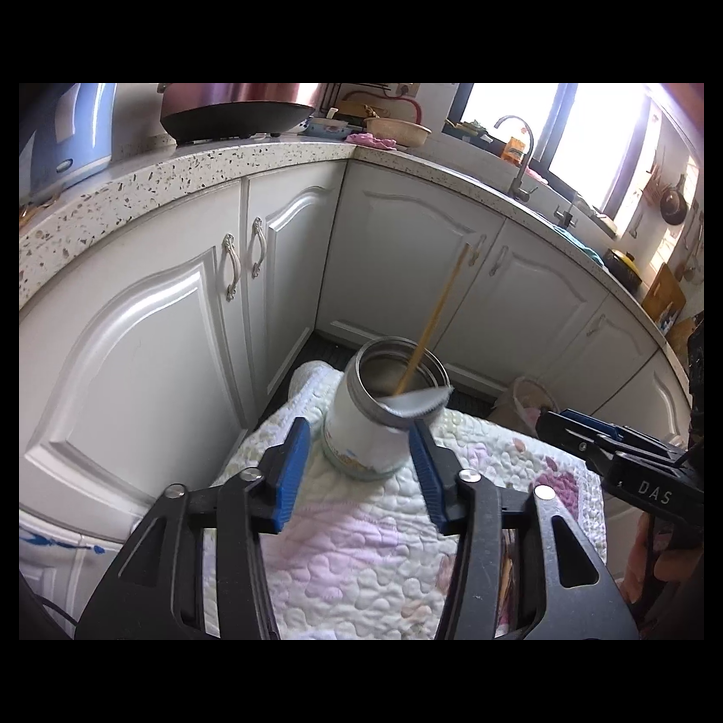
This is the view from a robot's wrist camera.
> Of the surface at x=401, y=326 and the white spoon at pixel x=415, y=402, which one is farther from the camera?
The farther one is the surface at x=401, y=326.
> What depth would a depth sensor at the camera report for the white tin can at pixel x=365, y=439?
Its depth is about 20.7 cm.
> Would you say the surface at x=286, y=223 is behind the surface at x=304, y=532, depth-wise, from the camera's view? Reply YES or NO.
YES.
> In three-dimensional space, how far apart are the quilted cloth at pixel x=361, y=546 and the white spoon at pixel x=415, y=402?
About 15.9 cm, straight-line.
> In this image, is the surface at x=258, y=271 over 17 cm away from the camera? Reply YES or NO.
YES.
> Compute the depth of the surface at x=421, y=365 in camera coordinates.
Maybe 22.8 cm.
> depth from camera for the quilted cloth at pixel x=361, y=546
Maybe 21.8 cm.
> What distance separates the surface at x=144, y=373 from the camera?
About 23.0 cm.
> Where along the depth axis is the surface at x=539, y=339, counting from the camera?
Its depth is about 77.2 cm.
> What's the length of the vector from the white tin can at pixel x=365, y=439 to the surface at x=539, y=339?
I'd say 86.4 cm.
